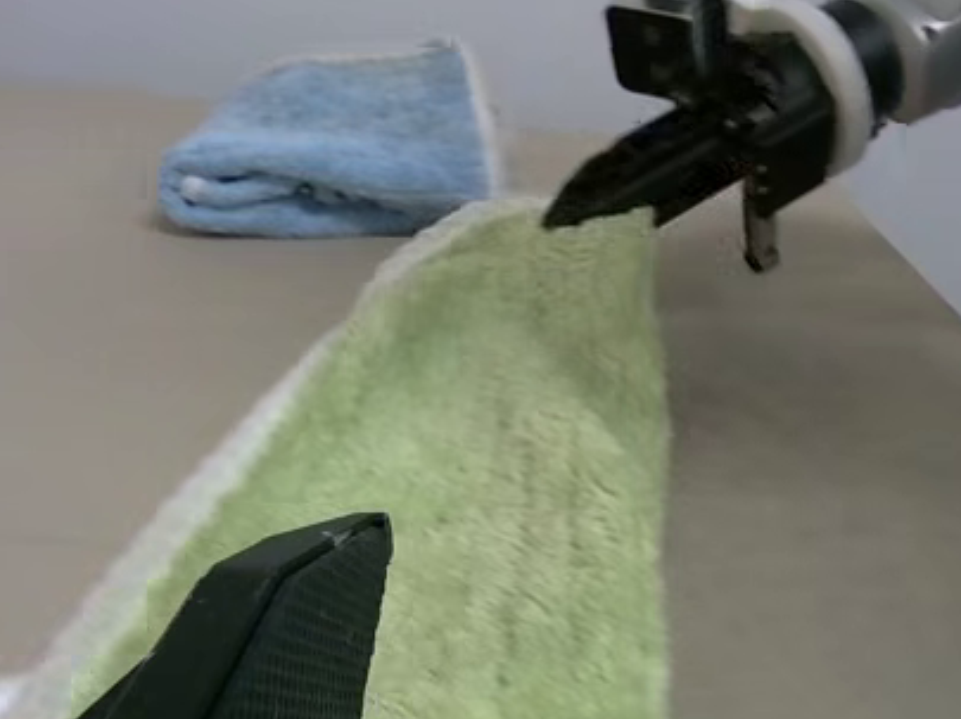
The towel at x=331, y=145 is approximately 5.3 inches in width.
